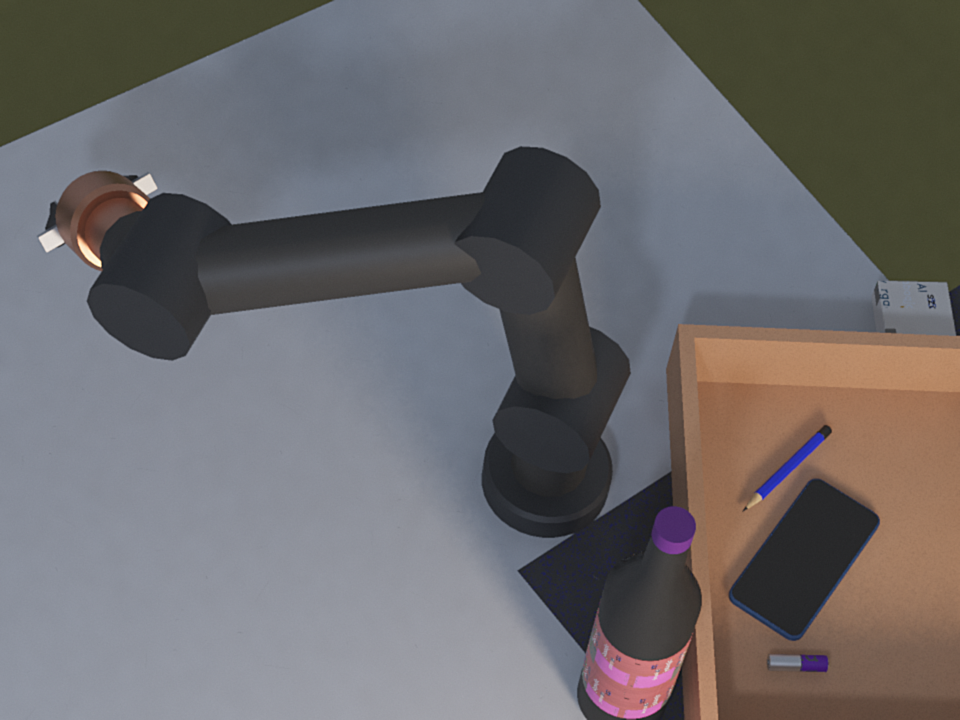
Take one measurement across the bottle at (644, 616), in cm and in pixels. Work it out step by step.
Real size ≈ 7.4 cm
Edges: (600, 604), (693, 630)
Apparent size = √((693 − 600)² + (630 − 604)²) = 97 px
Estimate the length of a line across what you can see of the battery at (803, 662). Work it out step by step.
Real size ≈ 5.2 cm
Edges: (766, 662), (827, 663)
Apparent size = √((827 − 766)² + (663 − 662)²) = 61 px
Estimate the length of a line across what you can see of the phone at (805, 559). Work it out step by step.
Real size ≈ 7.3 cm
Edges: (770, 534), (839, 583)
Apparent size = √((839 − 770)² + (583 − 534)²) = 85 px
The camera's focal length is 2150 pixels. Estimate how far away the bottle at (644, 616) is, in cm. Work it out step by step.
Depth = focal length × real size / apparent size = 2150 × 7.4 / 97 = 164.0 cm
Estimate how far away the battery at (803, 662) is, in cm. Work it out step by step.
Depth = focal length × real size / apparent size = 2150 × 5.2 / 61 = 183.3 cm
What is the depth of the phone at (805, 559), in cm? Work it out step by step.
Depth = focal length × real size / apparent size = 2150 × 7.3 / 85 = 184.6 cm
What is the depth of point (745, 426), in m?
1.954
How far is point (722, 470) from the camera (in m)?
1.927
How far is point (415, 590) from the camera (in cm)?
184.4
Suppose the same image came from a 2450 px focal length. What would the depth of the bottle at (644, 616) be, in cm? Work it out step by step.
Depth = focal length × real size / apparent size = 2450 × 7.4 / 97 = 186.9 cm
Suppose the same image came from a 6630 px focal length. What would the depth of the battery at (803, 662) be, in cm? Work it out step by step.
Depth = focal length × real size / apparent size = 6630 × 5.2 / 61 = 565.2 cm
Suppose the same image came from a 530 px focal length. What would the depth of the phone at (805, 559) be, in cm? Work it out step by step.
Depth = focal length × real size / apparent size = 530 × 7.3 / 85 = 45.5 cm
